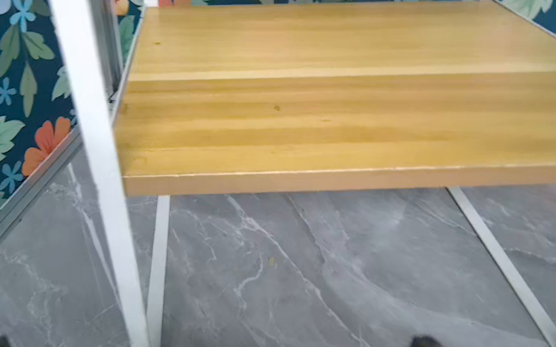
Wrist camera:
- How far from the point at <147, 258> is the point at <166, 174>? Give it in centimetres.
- Somewhere around 18.4 cm.
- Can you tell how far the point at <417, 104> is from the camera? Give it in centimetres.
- 22.7 cm.
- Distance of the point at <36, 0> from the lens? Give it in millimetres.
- 409 mm or so.
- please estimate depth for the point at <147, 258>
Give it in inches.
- I'd estimate 13.0 in.
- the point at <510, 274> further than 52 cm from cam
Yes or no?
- No
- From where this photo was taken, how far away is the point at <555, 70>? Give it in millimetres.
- The point at <555, 70> sits about 267 mm away.
